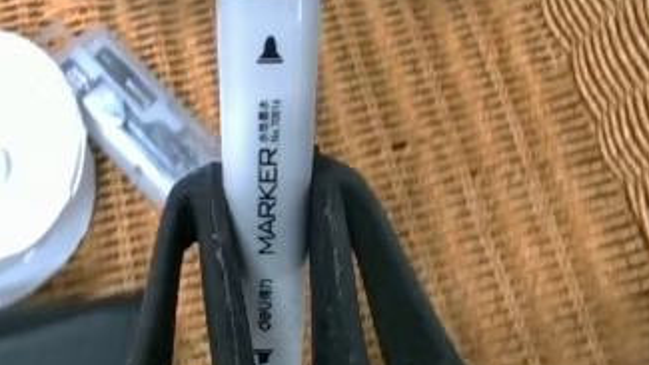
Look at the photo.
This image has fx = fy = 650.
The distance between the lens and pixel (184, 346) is 24 centimeters.
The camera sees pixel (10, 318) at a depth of 20 centimeters.
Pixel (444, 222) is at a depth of 28 centimeters.
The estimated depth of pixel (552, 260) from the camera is 28 centimeters.
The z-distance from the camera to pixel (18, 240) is 20 centimeters.
